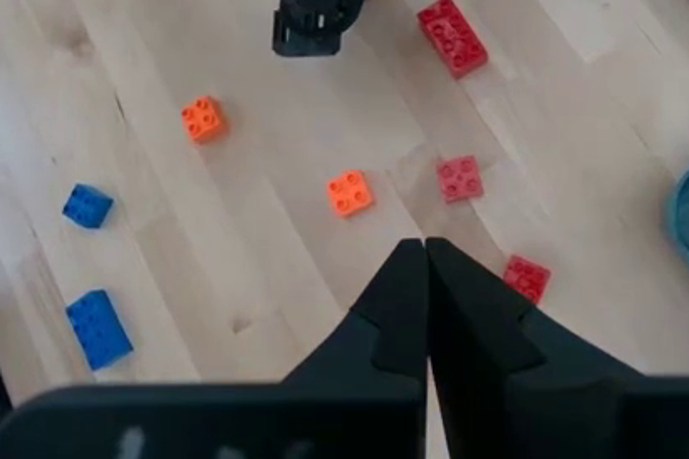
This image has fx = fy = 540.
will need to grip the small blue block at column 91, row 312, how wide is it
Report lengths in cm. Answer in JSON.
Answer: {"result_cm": 3.8}
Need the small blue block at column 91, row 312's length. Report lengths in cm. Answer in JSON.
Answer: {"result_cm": 6.7}
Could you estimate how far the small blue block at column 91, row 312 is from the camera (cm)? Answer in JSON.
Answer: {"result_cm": 49.4}
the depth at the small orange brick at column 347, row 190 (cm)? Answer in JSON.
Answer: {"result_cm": 46.1}
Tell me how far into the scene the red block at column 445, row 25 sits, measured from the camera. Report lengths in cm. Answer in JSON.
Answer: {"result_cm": 46.4}
